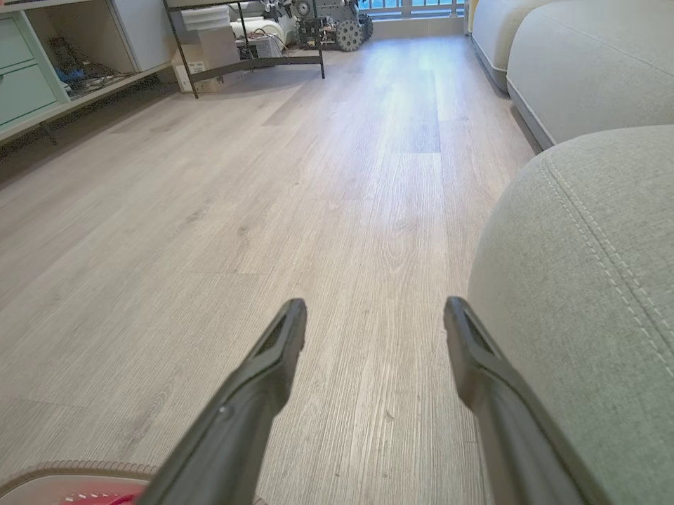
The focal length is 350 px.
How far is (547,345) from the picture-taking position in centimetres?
18.6

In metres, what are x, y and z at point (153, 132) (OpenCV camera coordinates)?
(-0.805, -0.531, 1.629)

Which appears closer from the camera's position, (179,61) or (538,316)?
(538,316)

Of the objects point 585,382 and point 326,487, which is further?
point 326,487

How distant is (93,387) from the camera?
0.592 metres

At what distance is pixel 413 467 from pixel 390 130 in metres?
1.158

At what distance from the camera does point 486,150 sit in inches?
42.77

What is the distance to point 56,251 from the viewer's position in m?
0.939

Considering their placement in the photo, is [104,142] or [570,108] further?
[104,142]

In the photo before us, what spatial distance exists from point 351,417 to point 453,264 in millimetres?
361

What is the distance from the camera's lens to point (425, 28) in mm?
2998

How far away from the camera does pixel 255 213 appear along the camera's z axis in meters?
0.951

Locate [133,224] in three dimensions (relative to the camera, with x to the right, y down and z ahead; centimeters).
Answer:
(-54.2, -7.6, 99.8)

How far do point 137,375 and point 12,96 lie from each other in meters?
1.323

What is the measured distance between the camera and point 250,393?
8.6 cm

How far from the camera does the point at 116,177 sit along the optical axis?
1.266 metres

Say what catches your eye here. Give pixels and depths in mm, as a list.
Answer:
- seat (660, 280): 157 mm

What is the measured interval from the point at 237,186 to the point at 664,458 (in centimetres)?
110.3
